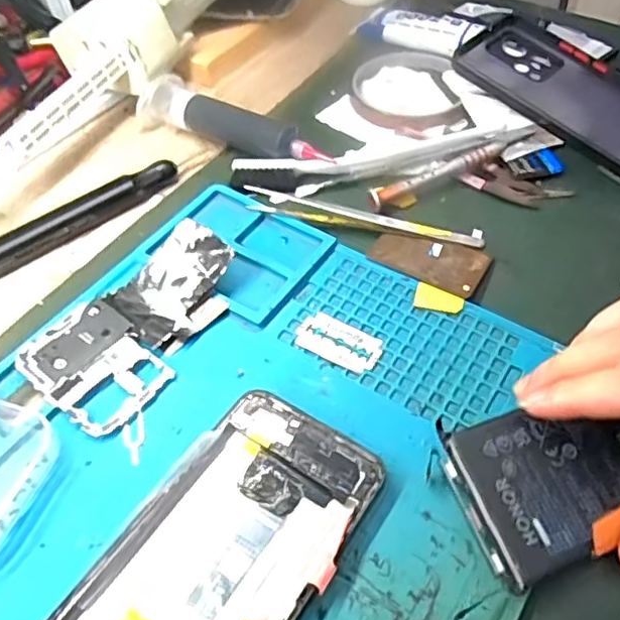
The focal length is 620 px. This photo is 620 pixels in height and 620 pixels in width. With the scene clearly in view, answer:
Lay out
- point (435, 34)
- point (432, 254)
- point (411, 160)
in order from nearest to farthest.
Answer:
point (432, 254)
point (411, 160)
point (435, 34)

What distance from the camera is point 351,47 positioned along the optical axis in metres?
0.463

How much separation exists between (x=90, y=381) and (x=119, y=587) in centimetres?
9.3

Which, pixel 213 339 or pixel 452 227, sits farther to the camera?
pixel 452 227

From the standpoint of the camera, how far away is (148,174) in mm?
377

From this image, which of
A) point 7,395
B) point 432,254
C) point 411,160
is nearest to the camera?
point 7,395

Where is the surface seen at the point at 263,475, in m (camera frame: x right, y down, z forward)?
(-0.018, 0.067, 0.260)

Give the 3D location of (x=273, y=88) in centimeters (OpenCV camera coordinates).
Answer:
(-2.5, -16.0, 44.7)

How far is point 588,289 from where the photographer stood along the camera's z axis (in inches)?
12.54

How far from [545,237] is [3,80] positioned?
38.0 centimetres

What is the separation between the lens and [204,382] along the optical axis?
29.5 centimetres

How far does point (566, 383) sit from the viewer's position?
241 mm

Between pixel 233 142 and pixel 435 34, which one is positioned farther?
pixel 435 34

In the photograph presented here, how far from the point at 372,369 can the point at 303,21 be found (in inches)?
12.58

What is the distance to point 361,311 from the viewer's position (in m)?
0.315

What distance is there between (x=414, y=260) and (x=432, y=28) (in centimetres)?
21.4

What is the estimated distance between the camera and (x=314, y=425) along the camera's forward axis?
0.269 meters

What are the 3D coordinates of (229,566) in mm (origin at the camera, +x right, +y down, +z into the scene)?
(-30, 96, 241)

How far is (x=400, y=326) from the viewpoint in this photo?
30.7 cm

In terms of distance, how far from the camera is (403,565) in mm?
238

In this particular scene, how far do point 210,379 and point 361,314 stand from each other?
8.0cm

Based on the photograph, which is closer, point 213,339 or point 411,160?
point 213,339

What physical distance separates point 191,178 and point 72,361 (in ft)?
0.459
